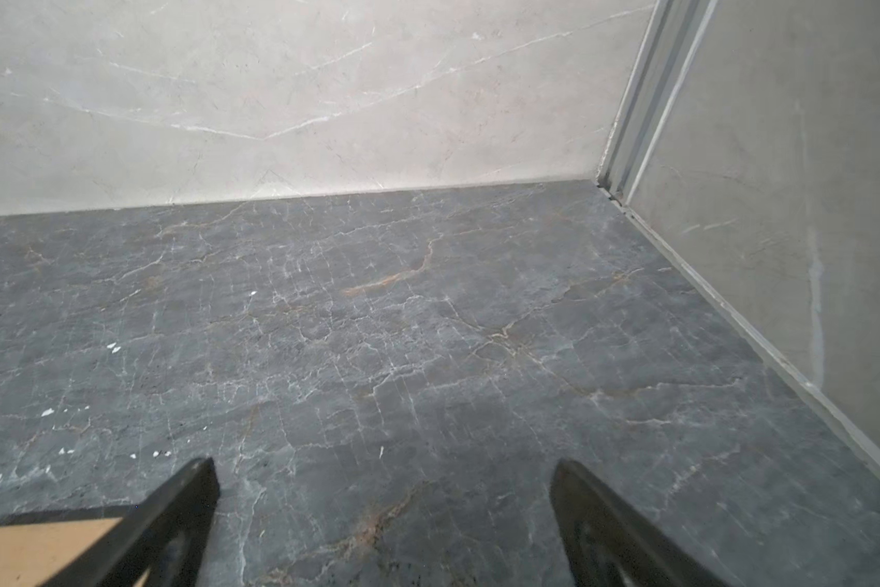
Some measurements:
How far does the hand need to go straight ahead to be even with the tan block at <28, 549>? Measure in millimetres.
About 30 millimetres.
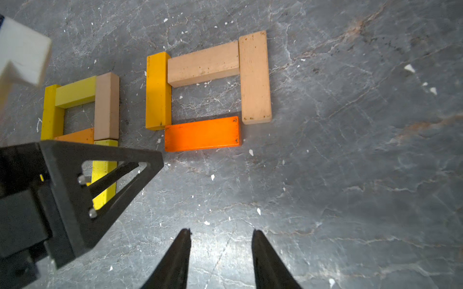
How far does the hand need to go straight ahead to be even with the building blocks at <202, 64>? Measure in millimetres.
About 144 millimetres.
